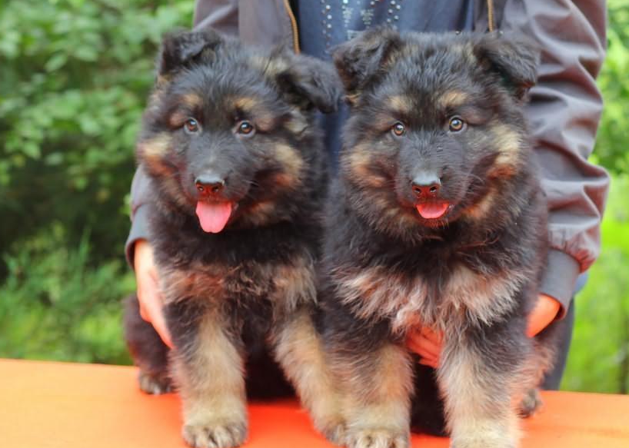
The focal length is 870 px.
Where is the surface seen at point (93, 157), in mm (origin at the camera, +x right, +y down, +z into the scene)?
(-1371, -410, 5389)

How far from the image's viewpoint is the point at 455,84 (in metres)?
2.78

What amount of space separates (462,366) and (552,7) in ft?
4.79

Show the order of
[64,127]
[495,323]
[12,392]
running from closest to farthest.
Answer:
[495,323] → [12,392] → [64,127]

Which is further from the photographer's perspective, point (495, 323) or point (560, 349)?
point (560, 349)

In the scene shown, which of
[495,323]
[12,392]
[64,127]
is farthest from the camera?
[64,127]

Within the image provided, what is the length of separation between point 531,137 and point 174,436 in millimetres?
1635

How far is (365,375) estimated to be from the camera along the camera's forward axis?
2.91 meters

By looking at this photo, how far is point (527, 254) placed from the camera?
289 centimetres

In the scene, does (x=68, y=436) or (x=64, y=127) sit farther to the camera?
(x=64, y=127)

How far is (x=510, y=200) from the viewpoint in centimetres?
286

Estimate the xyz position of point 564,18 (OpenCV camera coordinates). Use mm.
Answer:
(962, -789, 3313)

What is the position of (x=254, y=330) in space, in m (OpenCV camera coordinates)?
(-0.22, 0.40, 3.22)

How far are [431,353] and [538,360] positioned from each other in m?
0.54

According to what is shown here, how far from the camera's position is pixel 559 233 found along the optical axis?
3.24 meters

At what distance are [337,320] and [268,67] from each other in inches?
39.2

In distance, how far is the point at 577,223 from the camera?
3280mm

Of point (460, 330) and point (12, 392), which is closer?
point (460, 330)

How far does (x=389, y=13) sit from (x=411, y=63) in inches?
31.8

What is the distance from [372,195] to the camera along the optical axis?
9.47 ft

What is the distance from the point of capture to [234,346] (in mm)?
3154

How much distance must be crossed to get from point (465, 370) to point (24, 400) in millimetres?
1774

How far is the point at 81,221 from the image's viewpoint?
6.36 meters
